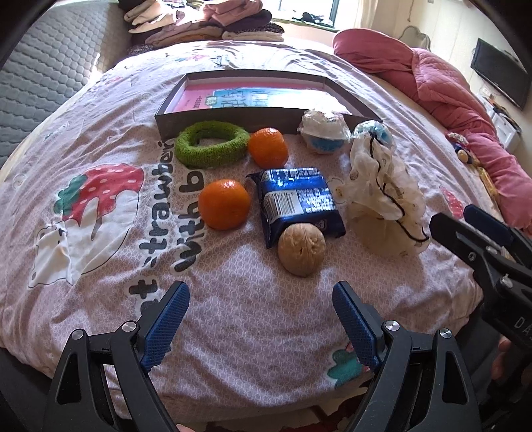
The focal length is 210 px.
Question: I'm curious how wide the walnut at 302,249 is. [metres]
Answer: The walnut at 302,249 is roughly 0.032 meters across.

Question: Where along the depth axis is the shallow dark box at 239,116, counting from the camera in metres?
Answer: The shallow dark box at 239,116 is at a depth of 0.204 meters.

Question: Is the walnut at 302,249 or is the blue snack packet at 295,202 the farther one from the camera?
Answer: Out of the walnut at 302,249 and the blue snack packet at 295,202, the one further from the camera is the blue snack packet.

Question: Could you work out the distance between the walnut at 302,249 and the blue snack packet at 295,202 in metres?
Answer: Measured in 3D, the distance from the walnut at 302,249 to the blue snack packet at 295,202 is 0.037 meters.

